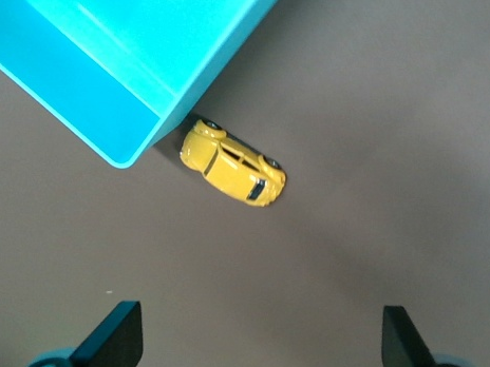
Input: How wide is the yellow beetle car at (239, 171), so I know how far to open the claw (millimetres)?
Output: Approx. 49mm
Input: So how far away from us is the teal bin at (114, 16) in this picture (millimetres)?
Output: Approx. 386mm
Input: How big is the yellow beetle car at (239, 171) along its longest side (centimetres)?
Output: Approx. 10.5cm
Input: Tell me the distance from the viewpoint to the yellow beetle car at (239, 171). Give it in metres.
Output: Approx. 0.386m
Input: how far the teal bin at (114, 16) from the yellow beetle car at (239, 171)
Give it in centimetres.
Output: Approx. 18.9cm
